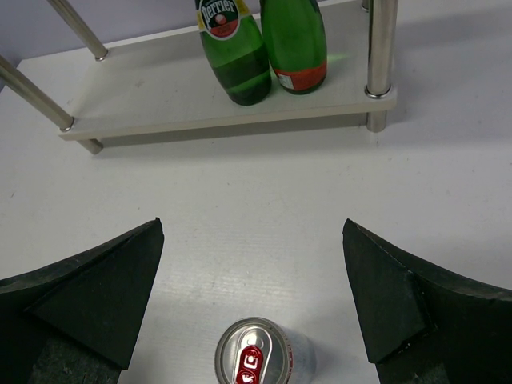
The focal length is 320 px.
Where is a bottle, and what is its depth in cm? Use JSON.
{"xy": [232, 40], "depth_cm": 32.3}
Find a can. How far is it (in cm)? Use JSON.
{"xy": [258, 352], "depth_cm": 20.2}
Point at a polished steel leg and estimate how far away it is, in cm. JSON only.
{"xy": [84, 32], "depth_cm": 51.9}
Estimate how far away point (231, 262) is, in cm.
38.0
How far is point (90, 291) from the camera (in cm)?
9.0
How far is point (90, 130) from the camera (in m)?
0.471
